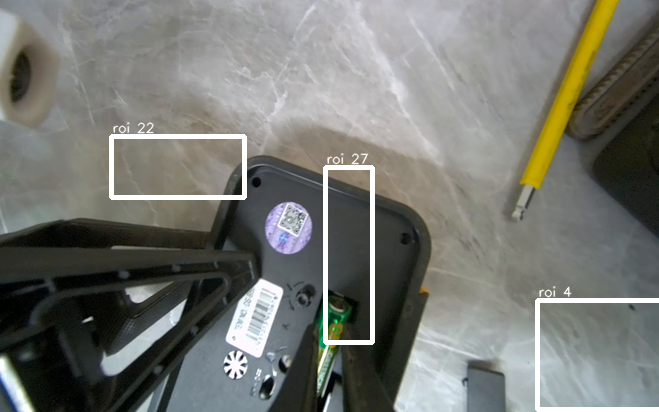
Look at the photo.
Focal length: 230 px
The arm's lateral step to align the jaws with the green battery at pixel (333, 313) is 2 millimetres to the right.
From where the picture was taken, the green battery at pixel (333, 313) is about 102 millimetres away.
